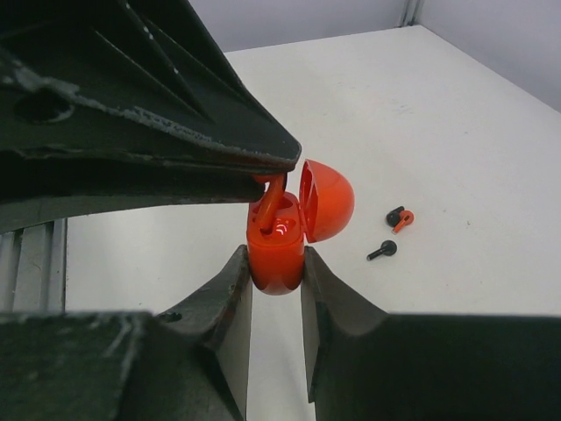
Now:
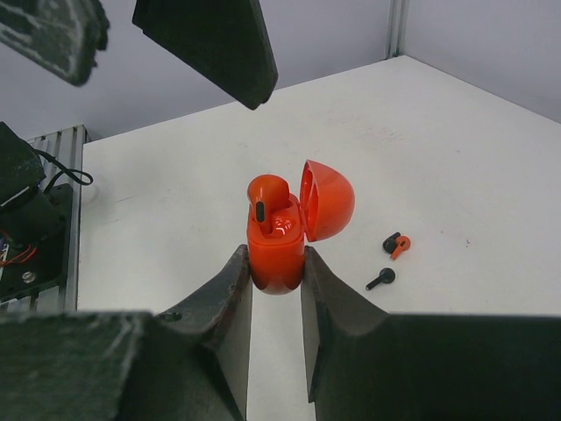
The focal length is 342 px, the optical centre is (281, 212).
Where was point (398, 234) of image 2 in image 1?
[402, 208]
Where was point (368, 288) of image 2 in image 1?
[369, 258]
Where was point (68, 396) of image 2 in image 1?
on the gripper
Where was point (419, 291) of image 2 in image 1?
[419, 266]
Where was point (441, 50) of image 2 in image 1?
[458, 25]
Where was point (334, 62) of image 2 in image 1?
[345, 23]
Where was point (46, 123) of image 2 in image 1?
hidden
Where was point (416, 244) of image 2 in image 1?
[419, 219]
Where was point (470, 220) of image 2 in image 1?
[472, 202]
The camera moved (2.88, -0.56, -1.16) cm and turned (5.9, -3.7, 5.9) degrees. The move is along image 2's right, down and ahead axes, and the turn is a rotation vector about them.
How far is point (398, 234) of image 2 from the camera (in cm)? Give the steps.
Same point in image 1: (402, 208)
Lens distortion: small
With the camera's turn undone = (402, 208) rotated by (-5.9, 3.7, -5.9) degrees = (428, 230)
Disparity in x = 428 - 398 = 30 px
Pixels from centre = 428 - 281 = 147 px
Depth = (focal length · move right - pixels from centre · move ahead) / disparity = (342 · 2.88 - 147 · (-1.16)) / 30 = (984.96 - (-170.52)) / 30 = 1155.48 / 30 = 38.5 cm
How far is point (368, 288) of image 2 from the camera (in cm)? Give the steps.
Same point in image 1: (369, 258)
Lens distortion: small
With the camera's turn undone = (369, 258) rotated by (-5.9, 3.7, -5.9) degrees = (401, 285)
Disparity in x = 401 - 368 = 33 px
Pixels from centre = 401 - 281 = 120 px
Depth = (focal length · move right - pixels from centre · move ahead) / disparity = (342 · 2.88 - 120 · (-1.16)) / 33 = (984.96 - (-139.2)) / 33 = 1124.16 / 33 = 34.1 cm
